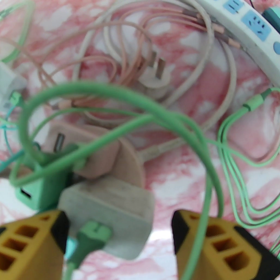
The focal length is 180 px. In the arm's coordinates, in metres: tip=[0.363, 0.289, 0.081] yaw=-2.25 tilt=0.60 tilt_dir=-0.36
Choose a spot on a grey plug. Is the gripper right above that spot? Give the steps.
Grey plug: pixel (116, 211)
Where the gripper would land: (124, 223)
Error right in the image ~ -0.003 m
Error up in the image ~ 0.008 m
Image right, in the arm's axes = (cos(yaw), sin(yaw)) = (cos(-2.25), sin(-2.25)) = (-0.628, -0.778)
Image up, in the arm's axes = (-sin(yaw), cos(yaw)) = (0.778, -0.628)
Move = error right * image right + error up * image up = -0.003 * (-0.628, -0.778) + 0.008 * (0.778, -0.628) = (0.008, -0.003) m
Target = tip + move = (0.363, 0.289) + (0.008, -0.003) = (0.371, 0.286) m
Length of the move = sqrt(0.008**2 + (-0.003)**2) = 0.009 m
Lined up (within 0.02 m)? 0.009 < 0.02, so yes
